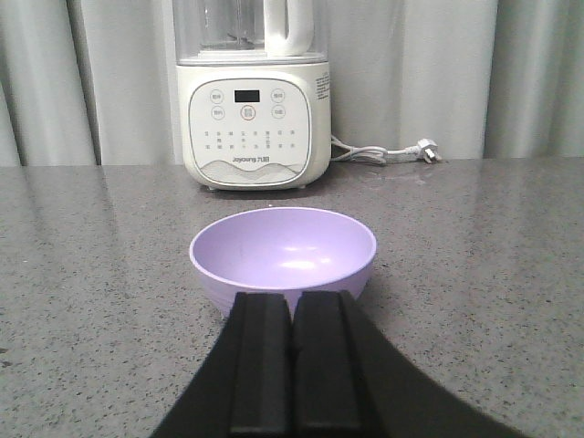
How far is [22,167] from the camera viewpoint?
0.771 meters

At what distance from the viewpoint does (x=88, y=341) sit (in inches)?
12.60

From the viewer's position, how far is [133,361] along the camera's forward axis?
0.298 m

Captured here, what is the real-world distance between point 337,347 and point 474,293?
30.9cm

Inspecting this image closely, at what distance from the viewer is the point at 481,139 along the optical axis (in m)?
0.724

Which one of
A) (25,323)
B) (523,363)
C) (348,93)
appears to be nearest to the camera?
(523,363)

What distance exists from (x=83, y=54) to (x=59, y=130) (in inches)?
5.20

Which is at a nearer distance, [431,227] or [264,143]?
[431,227]

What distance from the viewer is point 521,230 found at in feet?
1.546

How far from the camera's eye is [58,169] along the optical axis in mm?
757

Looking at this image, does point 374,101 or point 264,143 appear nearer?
point 264,143

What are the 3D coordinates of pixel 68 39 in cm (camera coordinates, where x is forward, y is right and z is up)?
(71.1, -34.8, 25.6)

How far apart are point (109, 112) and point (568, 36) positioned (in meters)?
0.727

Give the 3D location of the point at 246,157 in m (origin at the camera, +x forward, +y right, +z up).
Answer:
(0.554, -0.055, 0.057)

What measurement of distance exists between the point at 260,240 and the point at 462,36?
19.84 inches

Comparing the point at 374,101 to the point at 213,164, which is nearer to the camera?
the point at 213,164

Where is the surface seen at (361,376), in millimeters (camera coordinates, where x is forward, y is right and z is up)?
(76, 12, -29)

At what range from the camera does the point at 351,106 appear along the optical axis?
722mm

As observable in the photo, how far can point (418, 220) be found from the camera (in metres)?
0.502

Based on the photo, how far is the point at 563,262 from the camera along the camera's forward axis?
1.327ft

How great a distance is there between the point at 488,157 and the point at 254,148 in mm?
412

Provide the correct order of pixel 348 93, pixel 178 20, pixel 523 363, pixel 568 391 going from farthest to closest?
1. pixel 348 93
2. pixel 178 20
3. pixel 523 363
4. pixel 568 391

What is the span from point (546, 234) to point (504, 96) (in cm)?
33.9
